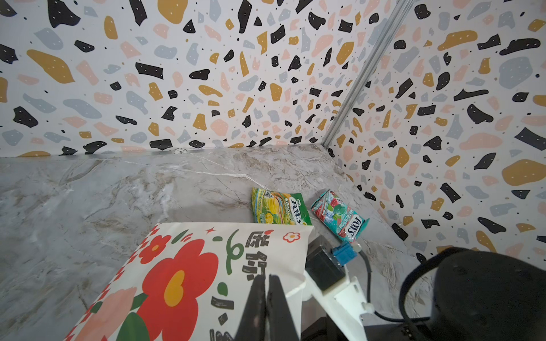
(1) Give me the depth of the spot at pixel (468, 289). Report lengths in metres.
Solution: The spot at pixel (468, 289) sits about 0.112 metres away.
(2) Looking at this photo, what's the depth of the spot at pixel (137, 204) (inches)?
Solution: Around 16.8 inches.
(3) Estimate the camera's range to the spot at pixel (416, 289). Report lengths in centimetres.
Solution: 50.3 centimetres or so.
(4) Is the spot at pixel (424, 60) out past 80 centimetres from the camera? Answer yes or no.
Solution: no
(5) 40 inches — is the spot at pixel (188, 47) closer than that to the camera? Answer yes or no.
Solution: yes
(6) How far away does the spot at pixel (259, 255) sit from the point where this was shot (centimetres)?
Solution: About 15.5 centimetres from the camera.
